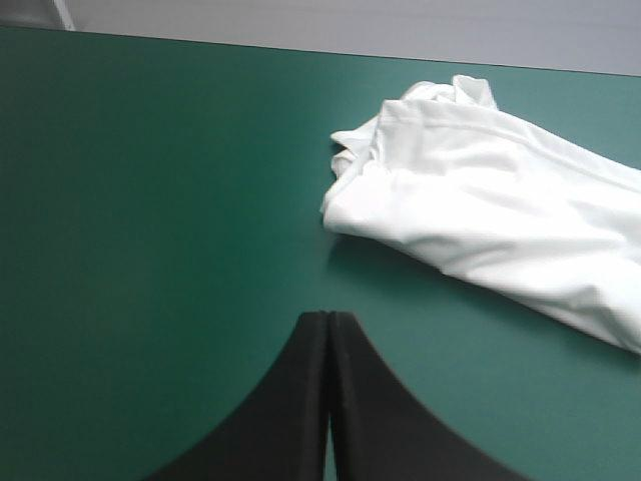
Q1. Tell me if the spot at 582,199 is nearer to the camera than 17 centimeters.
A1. no

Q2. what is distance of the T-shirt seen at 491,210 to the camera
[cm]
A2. 40.9

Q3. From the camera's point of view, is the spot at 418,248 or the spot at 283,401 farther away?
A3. spot at 418,248

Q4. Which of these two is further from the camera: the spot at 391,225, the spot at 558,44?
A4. spot at 558,44

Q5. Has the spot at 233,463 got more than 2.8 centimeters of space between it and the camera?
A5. yes

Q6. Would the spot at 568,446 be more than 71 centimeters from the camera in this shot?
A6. no

